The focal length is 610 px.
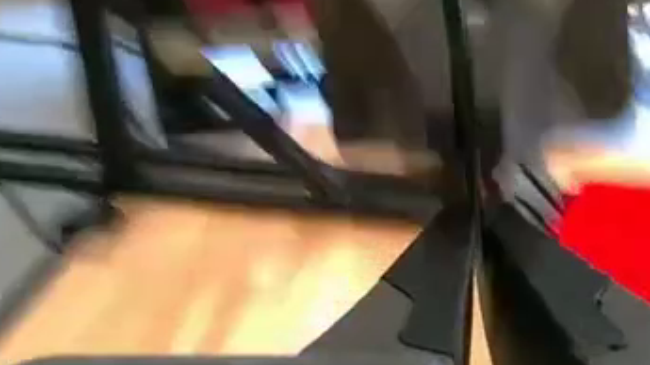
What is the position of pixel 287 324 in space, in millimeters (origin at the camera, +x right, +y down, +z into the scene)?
(-27, 112, 507)

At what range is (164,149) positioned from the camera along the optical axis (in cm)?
68.5

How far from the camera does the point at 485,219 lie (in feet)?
0.314

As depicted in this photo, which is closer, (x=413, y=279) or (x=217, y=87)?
(x=413, y=279)

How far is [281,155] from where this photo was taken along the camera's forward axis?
58.8cm

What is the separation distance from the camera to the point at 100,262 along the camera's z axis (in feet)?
1.887

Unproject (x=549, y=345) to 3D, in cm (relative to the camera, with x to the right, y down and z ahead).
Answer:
(2.5, 1.8, 6.7)

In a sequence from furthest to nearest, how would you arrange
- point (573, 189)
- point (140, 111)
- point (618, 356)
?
1. point (140, 111)
2. point (573, 189)
3. point (618, 356)

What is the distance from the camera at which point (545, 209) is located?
1.838 ft

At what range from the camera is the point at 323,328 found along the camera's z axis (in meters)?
0.503

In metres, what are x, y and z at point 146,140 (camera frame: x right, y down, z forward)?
(-0.177, -0.044, 0.652)

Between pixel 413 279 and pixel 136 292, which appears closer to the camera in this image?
pixel 413 279

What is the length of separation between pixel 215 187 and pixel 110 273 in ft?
0.415

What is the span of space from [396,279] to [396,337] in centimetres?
1.4

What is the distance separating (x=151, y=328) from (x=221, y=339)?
5.6 centimetres

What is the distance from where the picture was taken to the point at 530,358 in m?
0.075

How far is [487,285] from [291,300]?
1.463ft

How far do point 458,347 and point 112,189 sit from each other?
2.069 feet

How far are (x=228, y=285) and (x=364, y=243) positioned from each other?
0.126 m

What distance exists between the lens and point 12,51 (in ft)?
8.656

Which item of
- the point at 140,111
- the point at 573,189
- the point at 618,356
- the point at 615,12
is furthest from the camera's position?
the point at 140,111

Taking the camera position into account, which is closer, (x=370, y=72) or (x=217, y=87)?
(x=370, y=72)

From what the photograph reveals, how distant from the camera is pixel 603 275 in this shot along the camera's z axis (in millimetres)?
73
